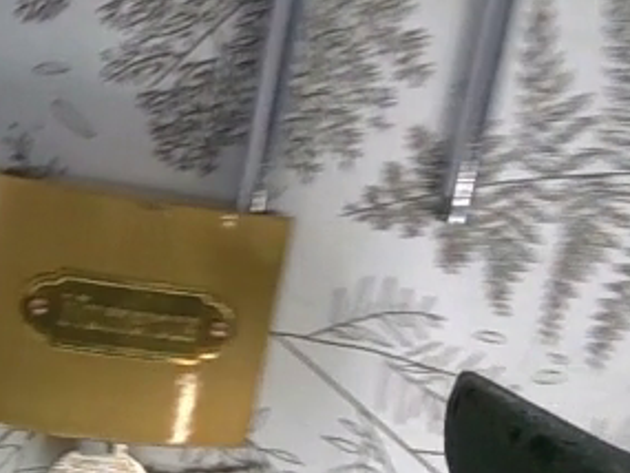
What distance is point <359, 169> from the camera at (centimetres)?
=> Approx. 18.6 centimetres.
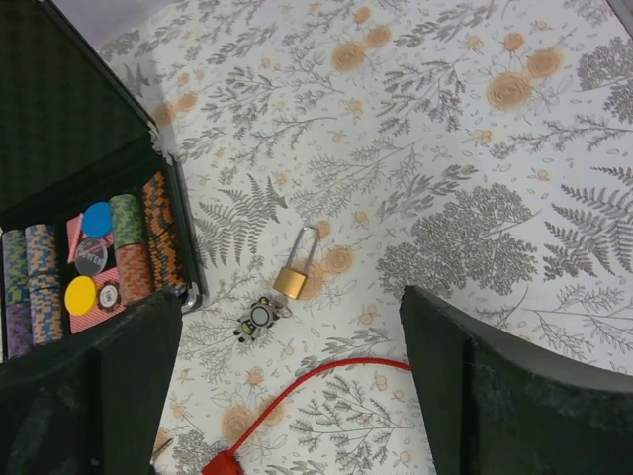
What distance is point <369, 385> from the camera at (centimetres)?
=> Approx. 41.7 centimetres.
